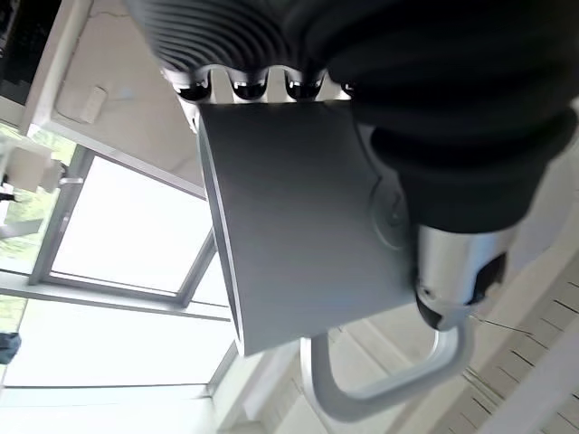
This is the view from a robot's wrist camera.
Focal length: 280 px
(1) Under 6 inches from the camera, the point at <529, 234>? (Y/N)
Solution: Y
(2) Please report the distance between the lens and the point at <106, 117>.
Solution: 50.0 inches
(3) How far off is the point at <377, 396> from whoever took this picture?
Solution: 4.1 inches
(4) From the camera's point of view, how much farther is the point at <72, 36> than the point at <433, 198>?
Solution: 39.9 inches
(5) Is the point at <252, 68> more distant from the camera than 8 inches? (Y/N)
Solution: N
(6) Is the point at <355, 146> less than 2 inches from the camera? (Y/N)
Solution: N
